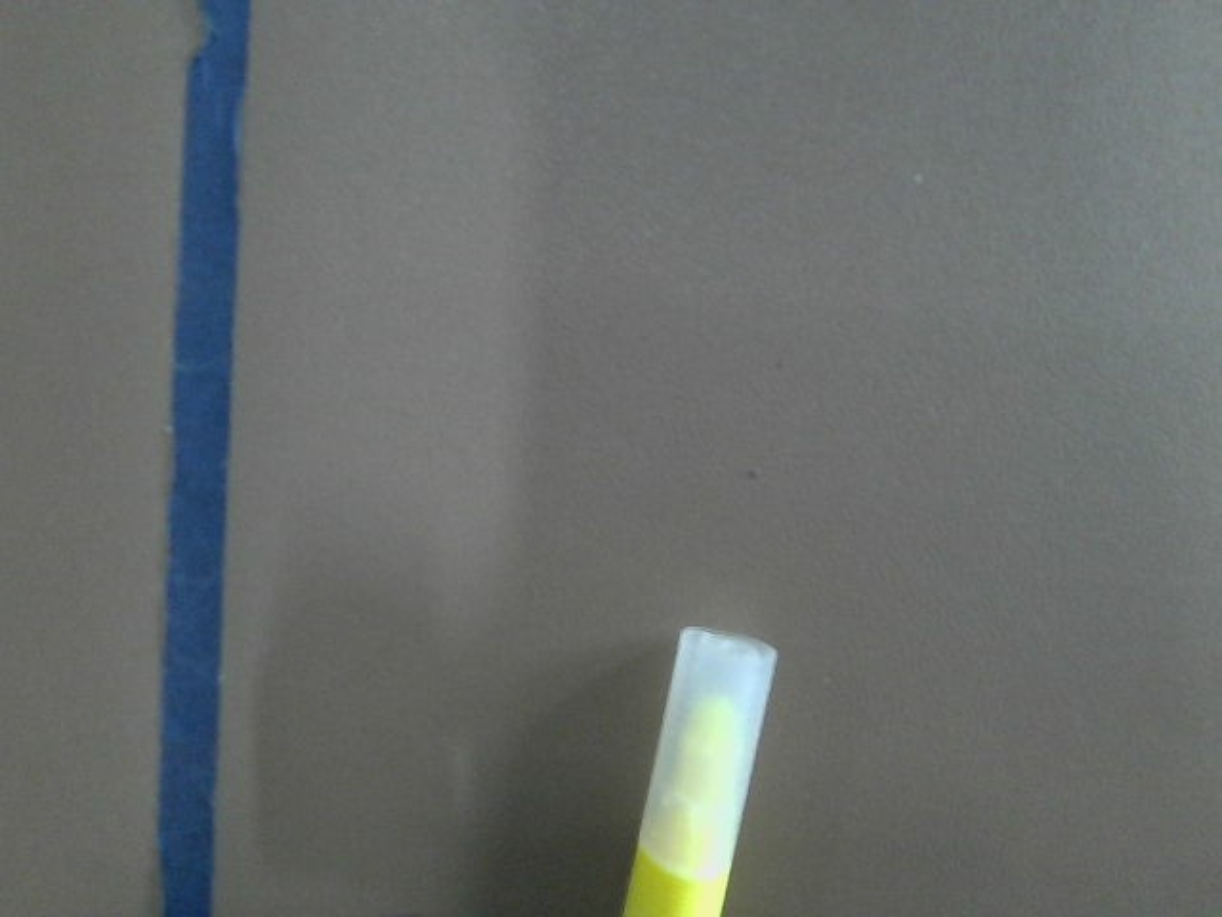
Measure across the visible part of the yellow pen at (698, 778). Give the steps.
Physical size: about 1.5 cm
Edges: (654, 769), (746, 789)
Apparent size = sqrt((746 - 654)^2 + (789 - 769)^2) = 94 px
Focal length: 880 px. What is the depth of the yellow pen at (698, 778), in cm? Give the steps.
Distance from the camera = focal length * physical size / apparent size = 880 * 1.5 / 94 = 14.0 cm
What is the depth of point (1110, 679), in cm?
15.1
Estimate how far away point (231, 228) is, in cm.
14.9
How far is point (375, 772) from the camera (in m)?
0.153
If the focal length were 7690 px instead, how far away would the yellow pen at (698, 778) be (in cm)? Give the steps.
Distance from the camera = focal length * physical size / apparent size = 7690 * 1.5 / 94 = 122.7 cm
